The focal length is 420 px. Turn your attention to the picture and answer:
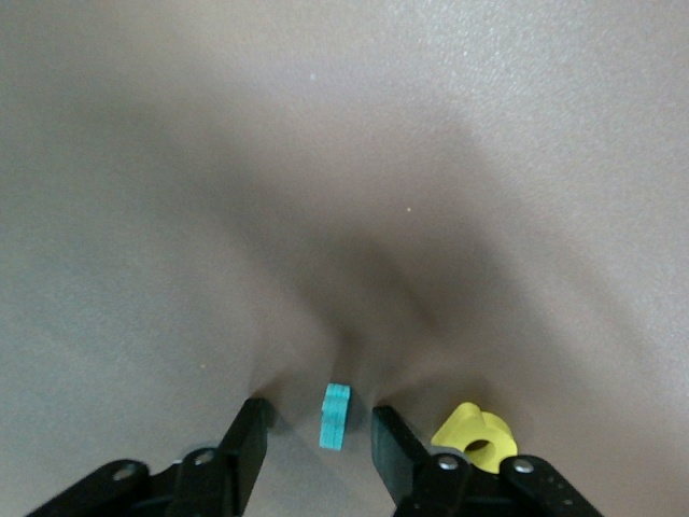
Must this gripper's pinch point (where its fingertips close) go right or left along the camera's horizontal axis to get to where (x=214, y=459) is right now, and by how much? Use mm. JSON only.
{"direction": "left", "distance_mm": 27}

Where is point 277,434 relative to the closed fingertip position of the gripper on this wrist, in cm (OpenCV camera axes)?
(-1.6, 0.2, -0.8)

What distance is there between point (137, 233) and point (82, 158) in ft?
0.090

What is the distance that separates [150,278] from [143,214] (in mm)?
22

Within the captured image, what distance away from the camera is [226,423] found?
0.515 ft

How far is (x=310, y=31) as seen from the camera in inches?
4.31

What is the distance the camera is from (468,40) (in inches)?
4.18

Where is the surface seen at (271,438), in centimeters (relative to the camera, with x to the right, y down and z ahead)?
(-2.9, 6.6, 15.7)

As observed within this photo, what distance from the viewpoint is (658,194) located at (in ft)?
0.373

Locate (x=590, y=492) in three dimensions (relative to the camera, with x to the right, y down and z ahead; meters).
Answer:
(0.088, 0.083, 0.150)

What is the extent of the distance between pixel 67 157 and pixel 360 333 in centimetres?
10.8

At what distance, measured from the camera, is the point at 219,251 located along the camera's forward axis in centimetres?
13.4

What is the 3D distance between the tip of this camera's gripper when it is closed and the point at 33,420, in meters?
0.117

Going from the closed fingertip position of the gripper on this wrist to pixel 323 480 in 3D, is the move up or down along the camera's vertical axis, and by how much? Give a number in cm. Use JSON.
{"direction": "down", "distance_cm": 2.2}

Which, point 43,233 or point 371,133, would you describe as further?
point 43,233

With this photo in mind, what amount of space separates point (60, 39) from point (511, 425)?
0.606 feet

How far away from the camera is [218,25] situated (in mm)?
112

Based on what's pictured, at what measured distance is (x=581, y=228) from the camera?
11.9 centimetres

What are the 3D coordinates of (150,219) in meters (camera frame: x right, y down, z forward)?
(-0.063, -0.014, 0.132)

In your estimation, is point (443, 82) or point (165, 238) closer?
point (443, 82)

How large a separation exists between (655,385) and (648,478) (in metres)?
0.039

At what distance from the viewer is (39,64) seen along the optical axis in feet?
0.394

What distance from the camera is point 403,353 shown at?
0.456 ft

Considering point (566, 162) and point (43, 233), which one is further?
point (43, 233)
